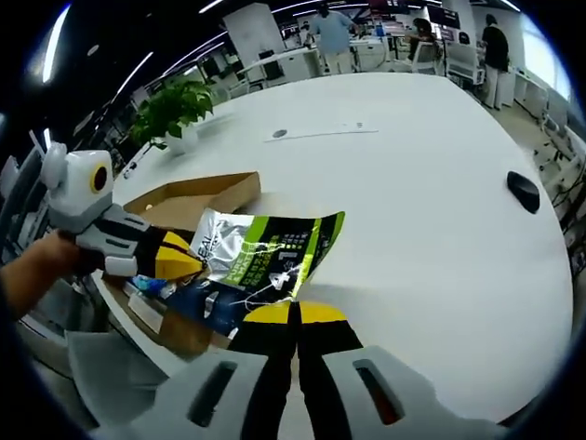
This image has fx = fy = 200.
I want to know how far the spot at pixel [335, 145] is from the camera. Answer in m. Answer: I'd estimate 0.39 m.
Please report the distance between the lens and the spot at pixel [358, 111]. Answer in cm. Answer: The spot at pixel [358, 111] sits about 46 cm away.
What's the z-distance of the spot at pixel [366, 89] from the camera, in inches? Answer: The spot at pixel [366, 89] sits about 22 in away.
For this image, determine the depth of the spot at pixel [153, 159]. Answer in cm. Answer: Approximately 85 cm.
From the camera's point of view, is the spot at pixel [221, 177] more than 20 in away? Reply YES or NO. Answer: NO
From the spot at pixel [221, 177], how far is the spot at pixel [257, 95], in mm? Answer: 742 mm or so.
